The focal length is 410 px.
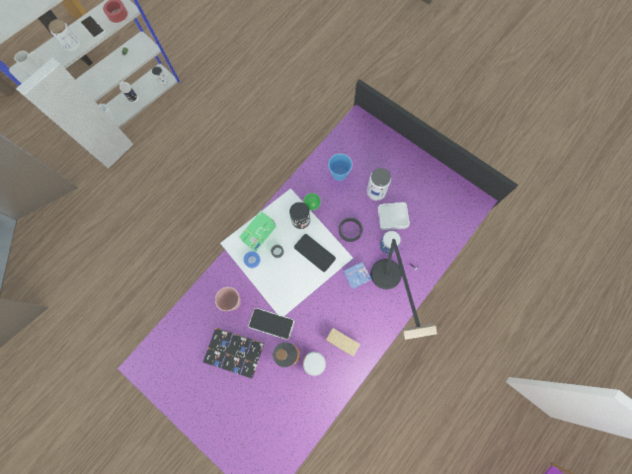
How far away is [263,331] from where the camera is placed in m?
1.461

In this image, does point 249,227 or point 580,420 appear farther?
point 580,420

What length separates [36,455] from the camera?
2.157 meters

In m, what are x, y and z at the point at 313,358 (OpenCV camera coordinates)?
(-0.008, 0.399, 1.334)

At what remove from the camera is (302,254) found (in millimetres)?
1536

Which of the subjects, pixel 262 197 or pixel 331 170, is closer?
pixel 331 170

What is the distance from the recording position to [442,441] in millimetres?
2136

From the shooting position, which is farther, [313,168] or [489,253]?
[489,253]

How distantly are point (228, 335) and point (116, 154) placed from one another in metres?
1.728

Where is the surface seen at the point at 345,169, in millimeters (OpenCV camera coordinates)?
(117, -272, 1637)

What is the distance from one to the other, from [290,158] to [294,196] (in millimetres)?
1060

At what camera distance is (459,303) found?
233.4cm

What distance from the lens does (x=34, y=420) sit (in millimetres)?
2206

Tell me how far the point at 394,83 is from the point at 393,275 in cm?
173.8

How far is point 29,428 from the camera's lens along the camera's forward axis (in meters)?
2.195

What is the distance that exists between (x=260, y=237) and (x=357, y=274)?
38.2 cm

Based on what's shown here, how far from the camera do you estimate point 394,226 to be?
5.139ft
